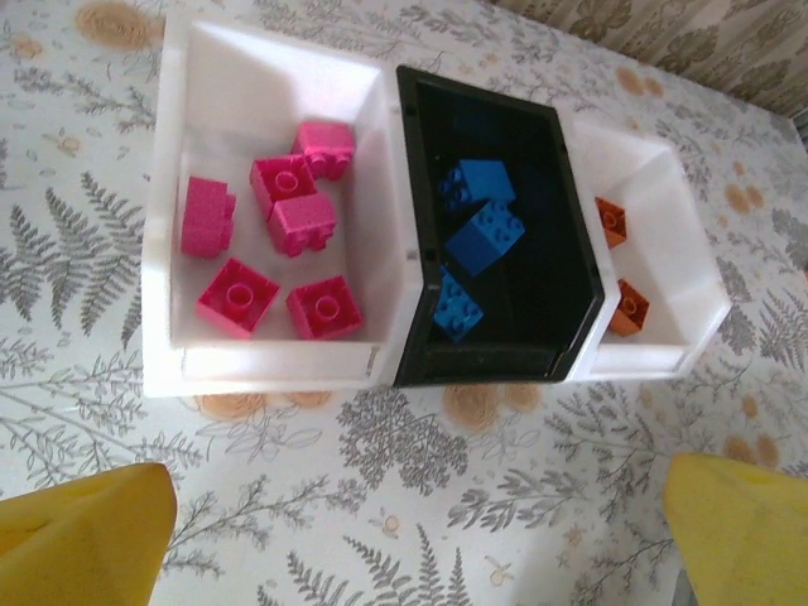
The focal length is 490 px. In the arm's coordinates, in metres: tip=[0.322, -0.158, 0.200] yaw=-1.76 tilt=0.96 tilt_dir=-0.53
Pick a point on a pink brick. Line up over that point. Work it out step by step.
Pink brick: pixel (326, 144)
Going straight down, the gripper lands at: (258, 513)
Offset right in the picture ≈ 0.010 m
Offset up in the picture ≈ 0.205 m
Picture right, in the arm's axes = (cos(yaw), sin(yaw)) = (cos(-1.76), sin(-1.76)) = (-0.188, -0.982)
Picture up, in the arm's axes = (-sin(yaw), cos(yaw)) = (0.982, -0.188)
Move = offset right × picture right + offset up × picture up = 0.010 × (-0.188, -0.982) + 0.205 × (0.982, -0.188) = (0.199, -0.048) m
New position = tip + move = (0.322, -0.158) + (0.199, -0.048) = (0.521, -0.206) m
Length of the move = √(0.199² + (-0.048)²) = 0.205 m
Already lined up (within 0.02 m)? 0.205 ≥ 0.02, so no
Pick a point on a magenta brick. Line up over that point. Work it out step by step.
Magenta brick: pixel (282, 177)
Going straight down, the gripper lands at: (258, 513)
Offset right in the picture ≈ -0.012 m (measured parallel to the ground, though from here the point appears right of the landing spot)
Offset up in the picture ≈ 0.182 m
Picture right, in the arm's axes = (cos(yaw), sin(yaw)) = (cos(-1.76), sin(-1.76)) = (-0.188, -0.982)
Picture up, in the arm's axes = (-sin(yaw), cos(yaw)) = (0.982, -0.188)
Move = offset right × picture right + offset up × picture up = -0.012 × (-0.188, -0.982) + 0.182 × (0.982, -0.188) = (0.181, -0.022) m
New position = tip + move = (0.322, -0.158) + (0.181, -0.022) = (0.503, -0.180) m
Length of the move = √(0.181² + (-0.022)²) = 0.182 m
Already lined up (within 0.02 m)? 0.182 ≥ 0.02, so no
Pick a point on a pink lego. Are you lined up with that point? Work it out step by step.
Pink lego: pixel (240, 296)
Going straight down, the gripper lands at: (258, 513)
Offset right in the picture ≈ -0.025 m
Offset up in the picture ≈ 0.104 m
Picture right, in the arm's axes = (cos(yaw), sin(yaw)) = (cos(-1.76), sin(-1.76)) = (-0.188, -0.982)
Picture up, in the arm's axes = (-sin(yaw), cos(yaw)) = (0.982, -0.188)
Move = offset right × picture right + offset up × picture up = -0.025 × (-0.188, -0.982) + 0.104 × (0.982, -0.188) = (0.107, 0.005) m
New position = tip + move = (0.322, -0.158) + (0.107, 0.005) = (0.429, -0.153) m
Length of the move = √(0.107² + 0.005²) = 0.107 m
Lined up (within 0.02 m)? 0.107 ≥ 0.02, so no
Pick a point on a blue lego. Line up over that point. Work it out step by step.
Blue lego: pixel (489, 234)
Going straight down, the gripper lands at: (258, 513)
Offset right in the picture ≈ 0.119 m
Offset up in the picture ≈ 0.166 m
Picture right, in the arm's axes = (cos(yaw), sin(yaw)) = (cos(-1.76), sin(-1.76)) = (-0.188, -0.982)
Picture up, in the arm's axes = (-sin(yaw), cos(yaw)) = (0.982, -0.188)
Move = offset right × picture right + offset up × picture up = 0.119 × (-0.188, -0.982) + 0.166 × (0.982, -0.188) = (0.141, -0.148) m
New position = tip + move = (0.322, -0.158) + (0.141, -0.148) = (0.463, -0.306) m
Length of the move = √(0.141² + (-0.148)²) = 0.204 m
Already lined up (within 0.02 m)? 0.204 ≥ 0.02, so no
